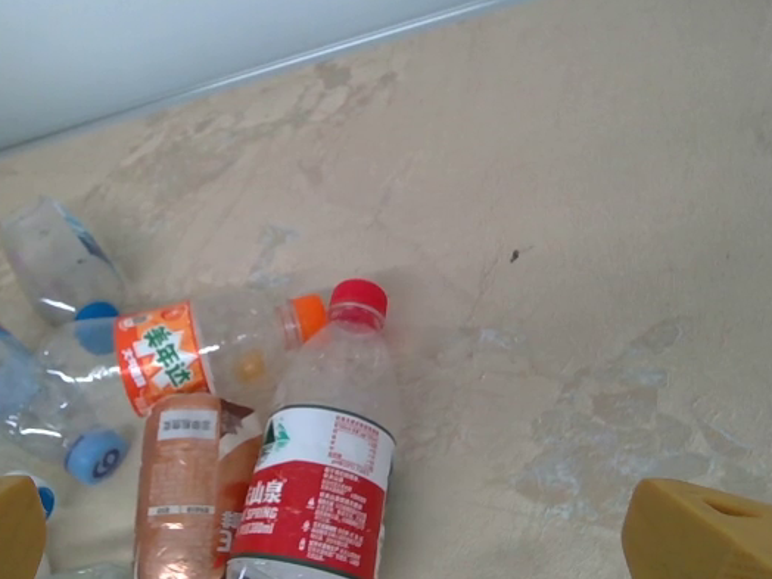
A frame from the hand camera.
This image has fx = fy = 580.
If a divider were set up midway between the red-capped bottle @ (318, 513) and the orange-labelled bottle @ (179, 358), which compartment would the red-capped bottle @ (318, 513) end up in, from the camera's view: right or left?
right
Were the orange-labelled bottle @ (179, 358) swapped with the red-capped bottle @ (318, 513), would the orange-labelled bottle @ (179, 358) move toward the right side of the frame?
yes
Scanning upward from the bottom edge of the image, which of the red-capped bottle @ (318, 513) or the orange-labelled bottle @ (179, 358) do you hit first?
the red-capped bottle
